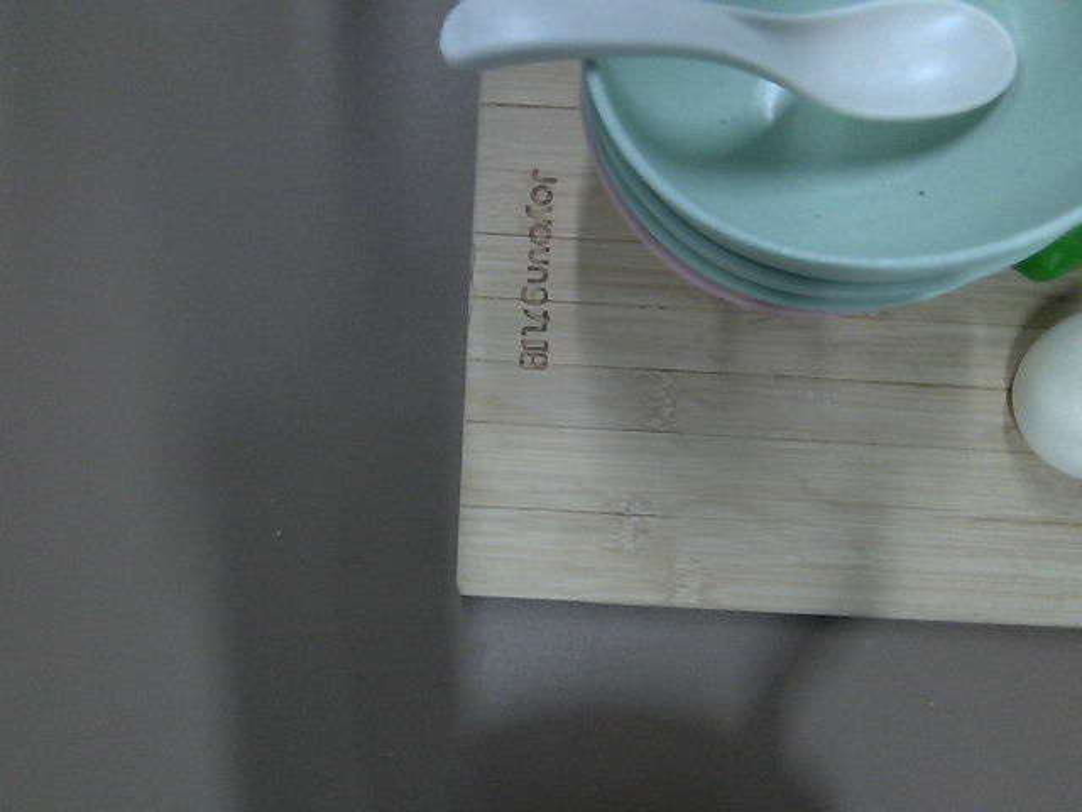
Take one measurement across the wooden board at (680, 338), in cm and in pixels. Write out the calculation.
True span ≈ 19.6 cm
Endpoints: (469, 328), (1019, 355)
Span in pixels = √((1019 - 469)² + (355 - 328)²) = 551 px
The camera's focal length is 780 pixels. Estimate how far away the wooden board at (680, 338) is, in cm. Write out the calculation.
Depth = focal length · true span / span in pixels = 780 · 19.6 / 551 = 27.7 cm
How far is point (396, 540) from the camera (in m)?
0.297
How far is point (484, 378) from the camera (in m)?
0.280
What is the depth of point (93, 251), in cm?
29.2
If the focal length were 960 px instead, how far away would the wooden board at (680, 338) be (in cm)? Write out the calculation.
Depth = focal length · true span / span in pixels = 960 · 19.6 / 551 = 34.1 cm
